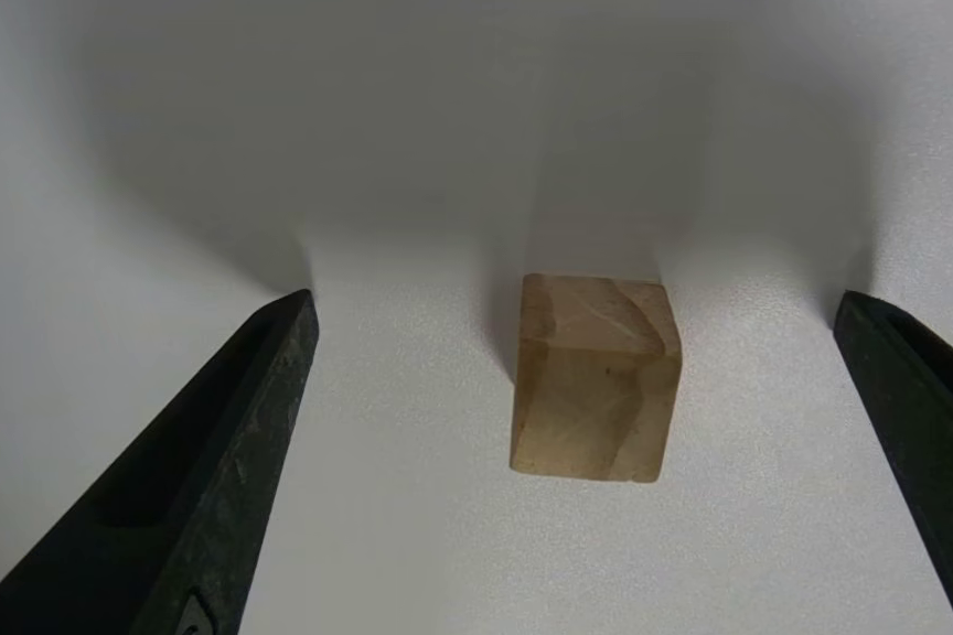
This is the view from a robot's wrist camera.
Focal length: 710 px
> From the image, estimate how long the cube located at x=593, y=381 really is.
3.6 cm
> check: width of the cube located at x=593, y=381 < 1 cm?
No
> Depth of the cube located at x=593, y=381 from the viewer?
11.0 cm
